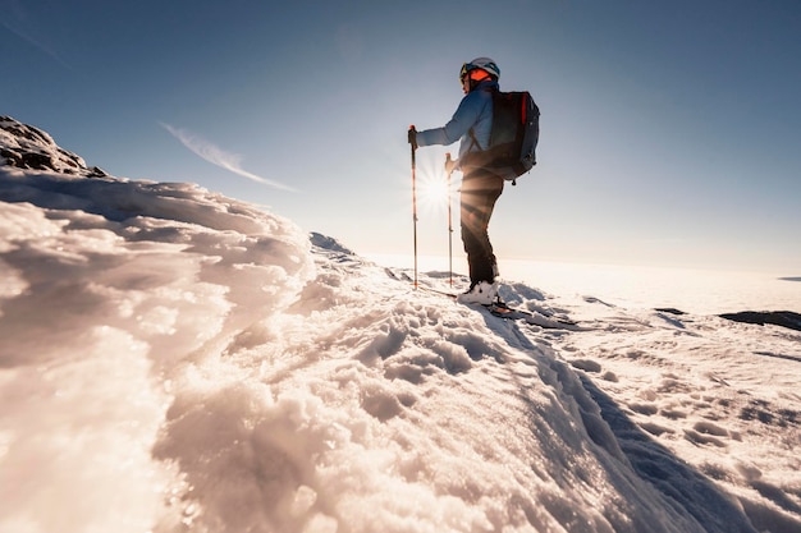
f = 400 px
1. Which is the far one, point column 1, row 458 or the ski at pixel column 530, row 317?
ski at pixel column 530, row 317
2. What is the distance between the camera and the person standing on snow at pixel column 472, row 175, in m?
3.033
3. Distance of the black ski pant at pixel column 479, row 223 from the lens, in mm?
2998
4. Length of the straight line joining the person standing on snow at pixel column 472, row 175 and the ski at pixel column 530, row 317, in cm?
116.6
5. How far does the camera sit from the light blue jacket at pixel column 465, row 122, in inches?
113.6
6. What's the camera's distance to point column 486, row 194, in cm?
299.8
